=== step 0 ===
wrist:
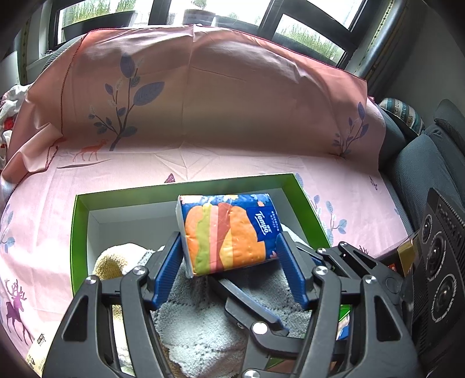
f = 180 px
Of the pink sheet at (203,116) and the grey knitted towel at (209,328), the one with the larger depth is the pink sheet.
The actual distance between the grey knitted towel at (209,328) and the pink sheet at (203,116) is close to 33.6 centimeters.
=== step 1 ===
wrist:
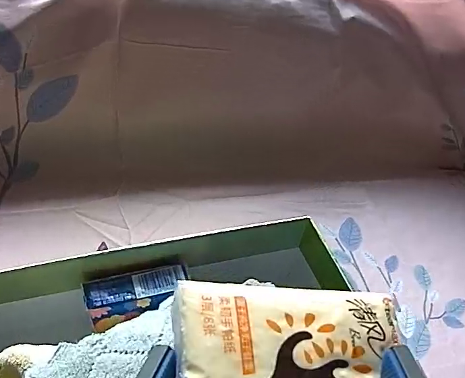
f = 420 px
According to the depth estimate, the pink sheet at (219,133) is 44.7 centimeters from the camera.
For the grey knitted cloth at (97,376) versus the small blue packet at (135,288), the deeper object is the small blue packet.
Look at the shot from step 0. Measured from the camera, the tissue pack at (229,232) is 10.7 centimeters away.
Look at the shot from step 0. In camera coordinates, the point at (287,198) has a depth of 24.9 centimeters.
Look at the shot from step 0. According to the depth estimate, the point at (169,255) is 8.8 centimeters from the camera.
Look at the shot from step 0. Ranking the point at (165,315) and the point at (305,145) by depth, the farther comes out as the point at (305,145).
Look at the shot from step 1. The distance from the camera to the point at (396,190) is 46.0 centimeters.
